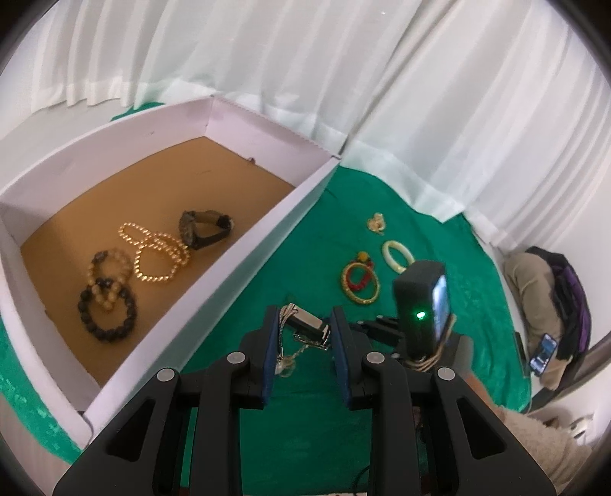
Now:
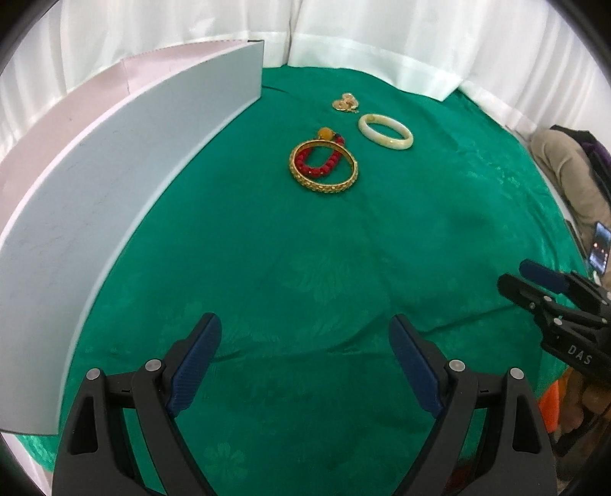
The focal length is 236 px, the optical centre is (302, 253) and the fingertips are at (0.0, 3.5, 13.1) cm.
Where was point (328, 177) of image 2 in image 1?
[361, 292]
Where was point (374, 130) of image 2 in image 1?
[391, 256]
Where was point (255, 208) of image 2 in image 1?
[320, 307]
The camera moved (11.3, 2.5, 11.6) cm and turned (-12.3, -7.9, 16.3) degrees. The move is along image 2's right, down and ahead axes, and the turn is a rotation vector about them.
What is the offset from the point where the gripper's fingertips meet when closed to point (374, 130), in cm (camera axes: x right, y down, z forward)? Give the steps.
Match in image 1: (391, 256)
Lens distortion: large, but it has little effect on this depth
Corrected for the turn = (391, 256) rotated by (12.3, 7.9, -16.3) degrees = (423, 171)
Shift in x = 423 - 374 = 49 px
Pixels from centre = 423 - 302 = 121 px
Depth = (focal length * move right - pixels from centre * move ahead) / shift = (236 * 11.3 - 121 * 11.6) / 49 = (2666.8 - 1403.6) / 49 = 1263.2 / 49 = 25.8 cm
Right of the camera ≈ 9.0 cm
Down from the camera ≈ -15.4 cm
From the fingertips = (right, down, depth) - fingertips = (9.0, -15.4, 25.8) - (0.0, 3.5, 13.1) = (9.0, -18.9, 12.7) cm
Between the fingers? no
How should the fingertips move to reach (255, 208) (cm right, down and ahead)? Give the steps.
Match in image 1: (320, 307)
Lens distortion: small
Corrected for the turn = (320, 307) rotated by (12.3, 7.9, -16.3) degrees = (360, 245)
Shift in x = 360 - 255 = 105 px
Pixels from centre = 360 - 302 = 58 px
Depth = (focal length * move right - pixels from centre * move ahead) / shift = (236 * 11.3 - 58 * 11.6) / 105 = (2666.8 - 672.8) / 105 = 1994 / 105 = 19.0 cm
Right of the camera = (x - centre x) * depth / focal length = (255 - 302) * 19.0 / 236 = -3.8 cm
Down from the camera = (y - centre y) * depth / focal length = (208 - 253) * 19.0 / 236 = -3.6 cm
From the fingertips = (right, down, depth) - fingertips = (-3.8, -3.6, 19.0) - (0.0, 3.5, 13.1) = (-3.8, -7.1, 5.9) cm
Between the fingers? no
